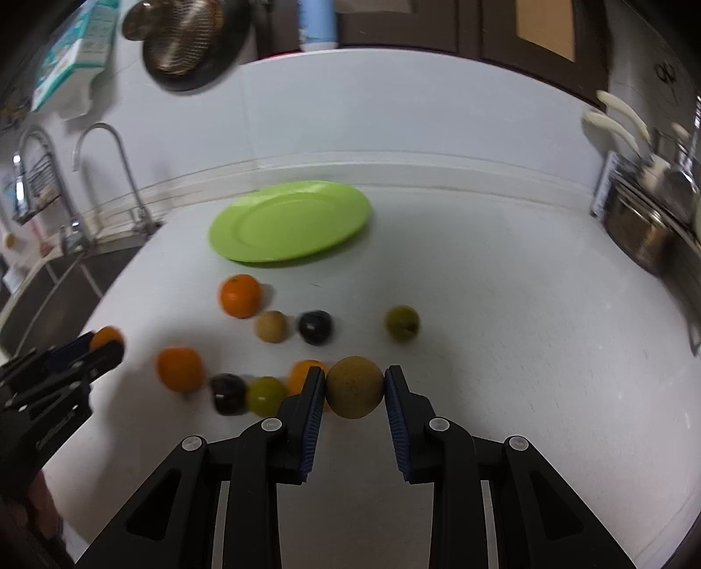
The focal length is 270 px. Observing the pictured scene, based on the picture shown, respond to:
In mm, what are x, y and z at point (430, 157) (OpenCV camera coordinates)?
(128, -242, 398)

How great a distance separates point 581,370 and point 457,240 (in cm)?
20.8

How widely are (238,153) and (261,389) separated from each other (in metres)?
0.424

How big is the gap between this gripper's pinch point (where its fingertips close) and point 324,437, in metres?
0.062

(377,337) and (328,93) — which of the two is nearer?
(377,337)

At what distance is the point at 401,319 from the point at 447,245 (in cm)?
15.3

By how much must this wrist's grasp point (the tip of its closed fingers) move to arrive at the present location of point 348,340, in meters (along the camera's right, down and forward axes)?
(-0.006, -0.005, 0.083)

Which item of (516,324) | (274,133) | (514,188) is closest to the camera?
(516,324)

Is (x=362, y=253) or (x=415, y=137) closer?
(x=362, y=253)

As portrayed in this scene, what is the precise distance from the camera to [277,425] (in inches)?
3.06

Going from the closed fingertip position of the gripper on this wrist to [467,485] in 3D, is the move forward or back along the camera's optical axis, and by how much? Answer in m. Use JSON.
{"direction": "back", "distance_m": 0.078}

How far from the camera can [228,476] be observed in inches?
2.49

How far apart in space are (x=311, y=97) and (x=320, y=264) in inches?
11.29

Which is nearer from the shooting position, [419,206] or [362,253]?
[362,253]

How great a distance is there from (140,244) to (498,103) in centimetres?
68.5

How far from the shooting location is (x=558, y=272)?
268 mm

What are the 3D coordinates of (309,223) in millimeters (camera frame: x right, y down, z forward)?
(-58, -101, 337)

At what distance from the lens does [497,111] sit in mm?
321

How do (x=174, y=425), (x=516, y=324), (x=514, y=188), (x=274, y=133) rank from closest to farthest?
(x=174, y=425)
(x=516, y=324)
(x=274, y=133)
(x=514, y=188)

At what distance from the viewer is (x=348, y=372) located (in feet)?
0.370

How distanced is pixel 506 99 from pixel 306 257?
42.0 centimetres

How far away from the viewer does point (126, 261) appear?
0.344 m

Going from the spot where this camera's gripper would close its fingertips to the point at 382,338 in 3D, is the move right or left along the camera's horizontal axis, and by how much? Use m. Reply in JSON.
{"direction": "right", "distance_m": 0.021}

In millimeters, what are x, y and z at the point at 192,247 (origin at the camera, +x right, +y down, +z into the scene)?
(-228, -76, 327)

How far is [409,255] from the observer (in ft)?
0.950

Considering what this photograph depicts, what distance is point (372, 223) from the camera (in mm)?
338

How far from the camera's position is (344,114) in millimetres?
355
